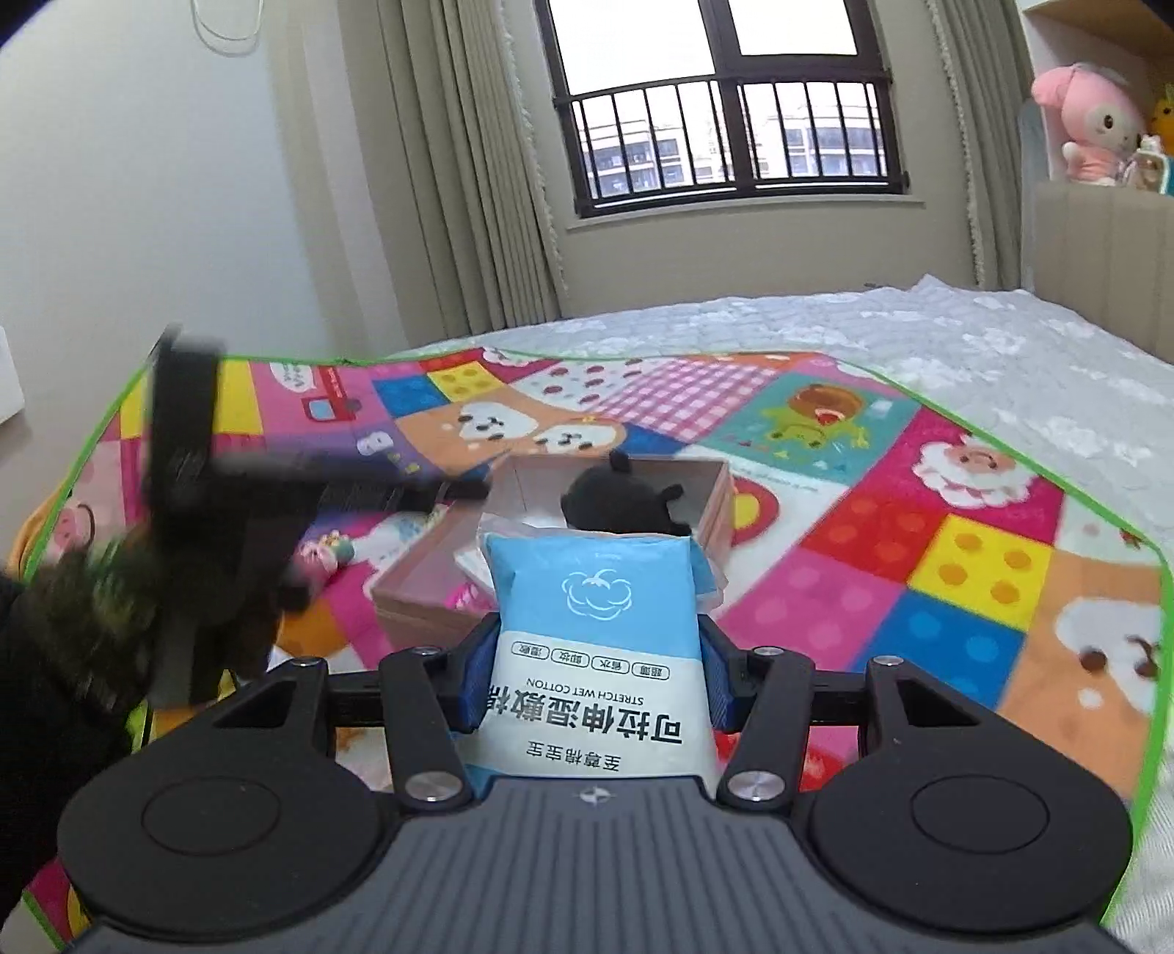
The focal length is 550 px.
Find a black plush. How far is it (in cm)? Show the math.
Location: (605, 498)
Opposite edges: (568, 490), (682, 494)
Size in pixels = sqrt((682 - 568)^2 + (494 - 490)^2) = 114 px
Physical size ≈ 8.4 cm
Distance from the camera = focal length * physical size / size in pixels = 550 * 8.4 / 114 = 40.5 cm
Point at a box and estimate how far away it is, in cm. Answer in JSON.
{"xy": [405, 597], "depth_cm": 31.4}
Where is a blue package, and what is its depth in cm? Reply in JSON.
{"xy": [596, 687], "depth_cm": 10.5}
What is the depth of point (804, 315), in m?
0.982
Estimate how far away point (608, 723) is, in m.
0.101
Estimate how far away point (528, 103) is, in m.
1.730
